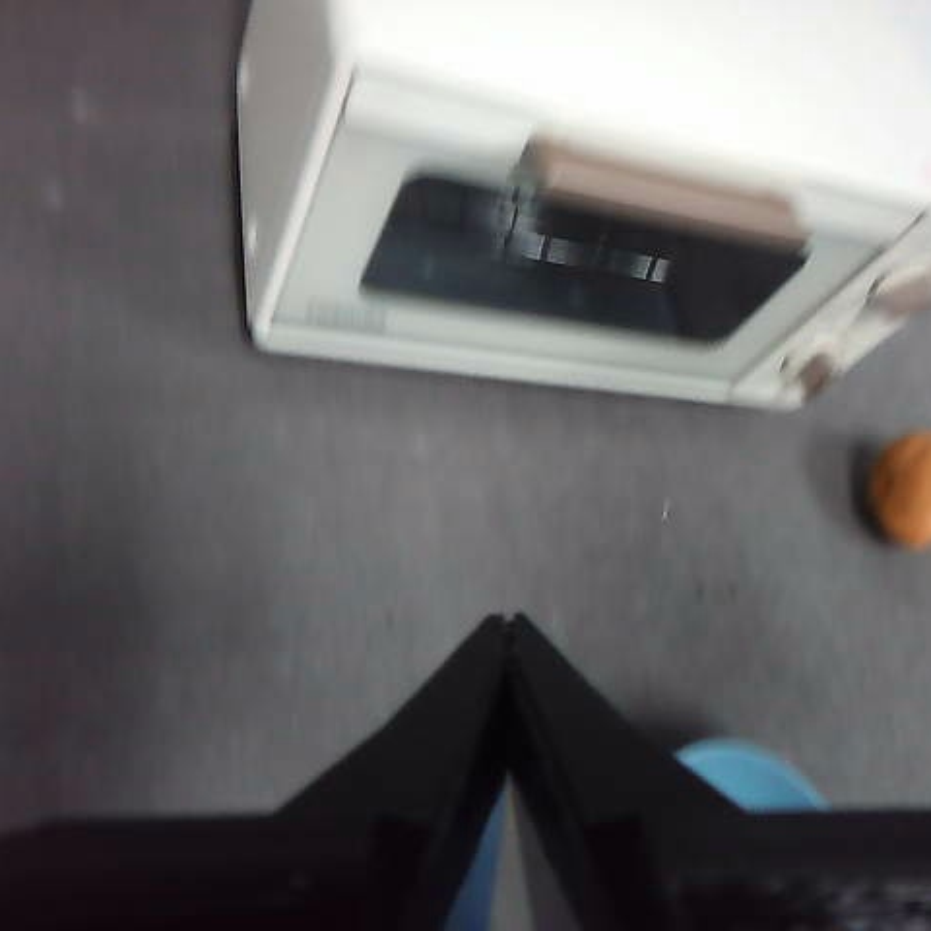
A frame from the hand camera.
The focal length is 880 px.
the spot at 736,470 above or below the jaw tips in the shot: above
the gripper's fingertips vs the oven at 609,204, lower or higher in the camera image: lower
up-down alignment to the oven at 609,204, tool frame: 4.5 centimeters up
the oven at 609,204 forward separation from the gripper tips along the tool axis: 27.2 centimeters
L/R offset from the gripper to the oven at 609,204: 4.2 centimeters right
